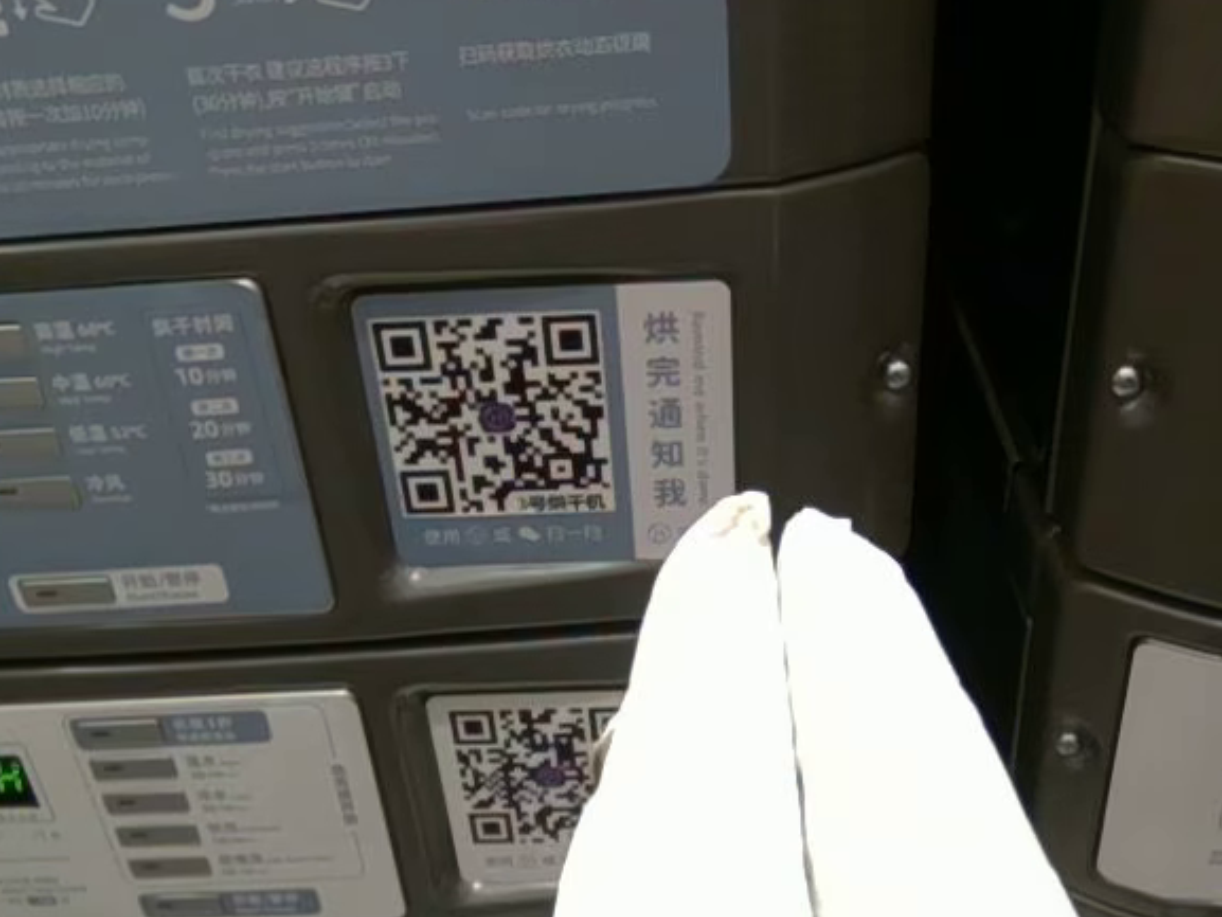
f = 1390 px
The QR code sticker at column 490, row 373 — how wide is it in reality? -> about 6.3 centimeters
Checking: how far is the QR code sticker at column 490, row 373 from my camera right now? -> about 37.8 centimeters
